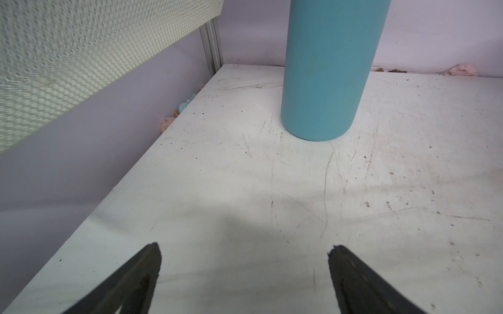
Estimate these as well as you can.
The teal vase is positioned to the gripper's right.
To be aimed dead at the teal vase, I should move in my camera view up.
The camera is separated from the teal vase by 0.174 meters.
